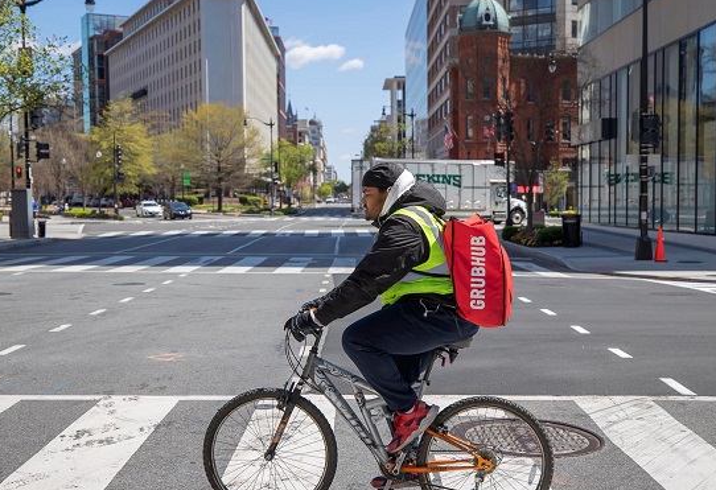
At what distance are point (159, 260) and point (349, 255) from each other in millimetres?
5850

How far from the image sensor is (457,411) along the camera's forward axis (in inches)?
187

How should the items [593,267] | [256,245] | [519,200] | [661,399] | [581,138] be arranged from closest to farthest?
[661,399]
[593,267]
[256,245]
[581,138]
[519,200]

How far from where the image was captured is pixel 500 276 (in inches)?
176

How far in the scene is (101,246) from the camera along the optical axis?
111 ft

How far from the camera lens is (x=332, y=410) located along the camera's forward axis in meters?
7.41

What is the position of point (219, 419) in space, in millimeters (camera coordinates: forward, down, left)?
(4849, 949, 752)

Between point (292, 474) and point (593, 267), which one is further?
point (593, 267)

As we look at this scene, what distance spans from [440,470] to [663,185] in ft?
103

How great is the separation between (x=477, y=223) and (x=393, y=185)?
523 millimetres

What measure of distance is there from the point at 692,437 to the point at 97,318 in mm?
9038

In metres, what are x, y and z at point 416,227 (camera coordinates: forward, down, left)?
(4.48, -0.09, -0.29)

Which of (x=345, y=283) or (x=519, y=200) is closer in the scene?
(x=345, y=283)

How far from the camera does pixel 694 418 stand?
7.19 m

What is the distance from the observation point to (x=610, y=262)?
24058 millimetres

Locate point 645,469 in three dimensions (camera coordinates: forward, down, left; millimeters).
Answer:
(5793, 1444, -1846)

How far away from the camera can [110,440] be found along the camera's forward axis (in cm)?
642

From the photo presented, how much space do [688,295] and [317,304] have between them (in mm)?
13668

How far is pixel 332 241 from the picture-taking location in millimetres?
36774

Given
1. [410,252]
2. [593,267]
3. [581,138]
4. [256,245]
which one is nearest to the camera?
[410,252]

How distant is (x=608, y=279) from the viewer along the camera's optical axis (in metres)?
20.4

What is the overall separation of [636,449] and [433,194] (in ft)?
8.99
